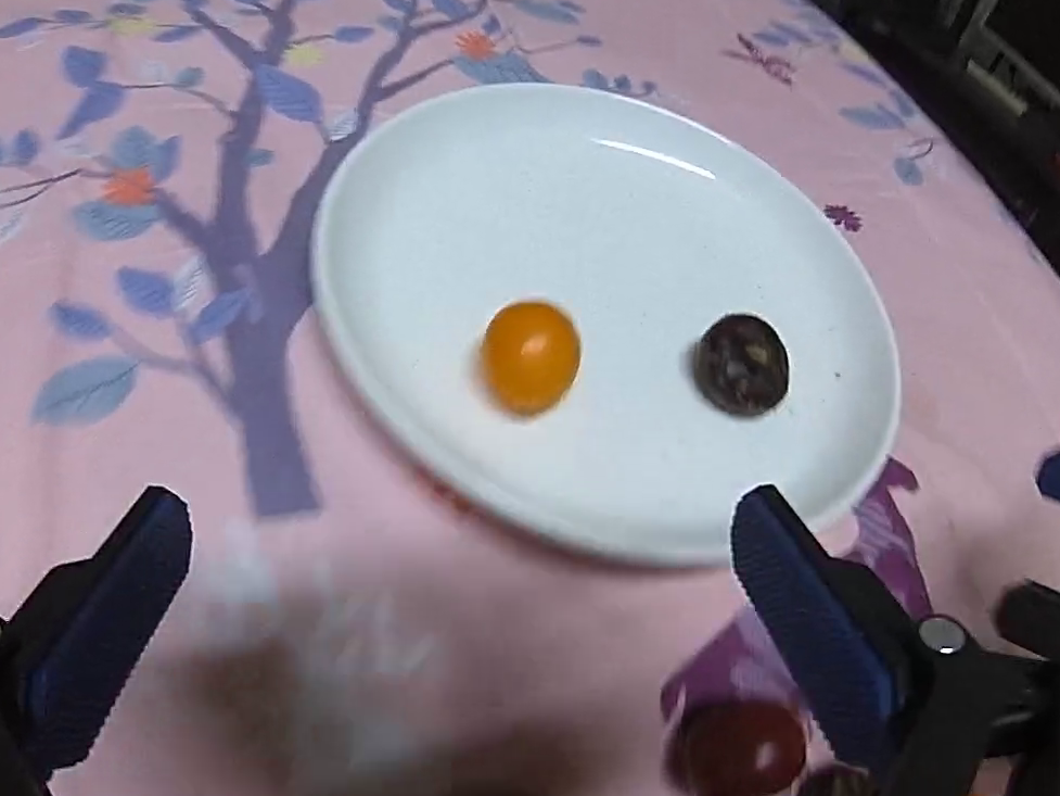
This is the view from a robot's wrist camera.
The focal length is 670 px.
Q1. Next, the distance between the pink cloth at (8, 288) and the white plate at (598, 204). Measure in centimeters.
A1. About 27.5cm apart.

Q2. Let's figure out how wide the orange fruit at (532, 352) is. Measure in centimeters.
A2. Around 3.3cm, I'd say.

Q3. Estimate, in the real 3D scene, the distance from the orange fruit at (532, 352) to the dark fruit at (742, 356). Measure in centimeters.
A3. Around 9.1cm.

